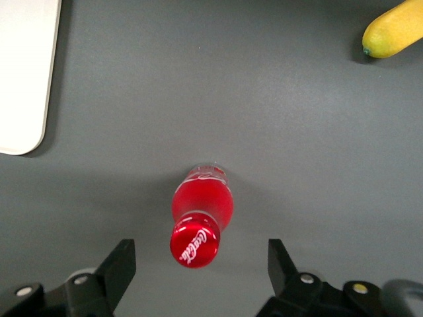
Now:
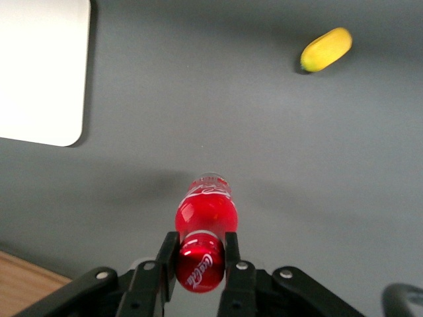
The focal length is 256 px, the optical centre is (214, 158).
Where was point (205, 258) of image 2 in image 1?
moved
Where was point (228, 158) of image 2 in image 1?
[252, 181]
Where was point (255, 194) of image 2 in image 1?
[290, 235]
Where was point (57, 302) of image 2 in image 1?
on the gripper
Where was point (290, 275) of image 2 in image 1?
on the gripper
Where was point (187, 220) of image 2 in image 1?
moved
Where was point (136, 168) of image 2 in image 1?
[119, 191]
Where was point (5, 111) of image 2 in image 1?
out of view
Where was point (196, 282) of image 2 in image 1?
moved
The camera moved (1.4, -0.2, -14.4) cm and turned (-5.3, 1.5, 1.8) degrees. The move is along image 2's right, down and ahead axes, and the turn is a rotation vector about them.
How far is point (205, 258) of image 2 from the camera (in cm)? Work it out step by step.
Match in image 1: it moved, so can't triangulate
Depth by eye ≈ 13.2 cm
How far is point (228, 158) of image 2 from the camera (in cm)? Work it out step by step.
Match in image 1: (252, 181)
Lens distortion: small
With the camera's turn undone = (252, 181) rotated by (5.3, -1.5, -1.8) degrees = (245, 156)
Shift in x = 245 − 228 = 17 px
Pixels from centre = 245 − 214 = 31 px
Depth = (focal length × move right − pixels from centre × move ahead) / shift = (256 × 1.4 − 31 × (-14.4)) / 17 = (358.4 − (-446.4)) / 17 = 804.8 / 17 = 47.3 cm
